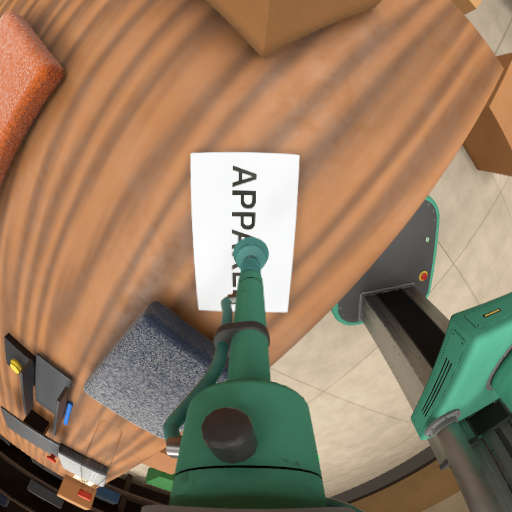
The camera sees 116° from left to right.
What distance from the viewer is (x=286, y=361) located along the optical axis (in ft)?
4.652

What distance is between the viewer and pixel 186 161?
0.265m

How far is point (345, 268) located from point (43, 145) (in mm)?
453

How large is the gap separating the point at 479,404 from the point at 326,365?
3.796ft

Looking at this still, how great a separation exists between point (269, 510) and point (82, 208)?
35.9cm

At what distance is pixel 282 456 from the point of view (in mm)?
48

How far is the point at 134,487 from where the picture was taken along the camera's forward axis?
2.411 m

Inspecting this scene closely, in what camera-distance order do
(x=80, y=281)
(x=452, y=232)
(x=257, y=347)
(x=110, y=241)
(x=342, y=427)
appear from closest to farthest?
(x=257, y=347) → (x=110, y=241) → (x=80, y=281) → (x=452, y=232) → (x=342, y=427)

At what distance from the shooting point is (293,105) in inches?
9.58

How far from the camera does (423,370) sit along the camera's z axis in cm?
53.9

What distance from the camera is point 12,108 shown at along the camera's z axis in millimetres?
175

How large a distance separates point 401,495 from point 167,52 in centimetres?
561.4

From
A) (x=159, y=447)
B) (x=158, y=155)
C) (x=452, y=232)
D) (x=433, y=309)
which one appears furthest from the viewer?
(x=452, y=232)

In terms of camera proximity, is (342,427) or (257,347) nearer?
(257,347)

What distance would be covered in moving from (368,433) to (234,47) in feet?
9.088

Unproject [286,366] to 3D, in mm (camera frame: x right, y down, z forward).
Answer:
(185, 671, 1434)

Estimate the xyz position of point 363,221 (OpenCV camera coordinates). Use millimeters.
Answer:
(133, -43, 293)

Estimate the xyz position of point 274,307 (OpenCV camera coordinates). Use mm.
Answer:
(24, 68, 328)

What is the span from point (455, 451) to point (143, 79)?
0.755 meters

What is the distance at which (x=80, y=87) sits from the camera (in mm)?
219

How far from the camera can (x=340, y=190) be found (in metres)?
0.279

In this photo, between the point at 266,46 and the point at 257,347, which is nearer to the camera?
the point at 257,347

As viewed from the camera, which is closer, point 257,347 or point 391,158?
point 257,347
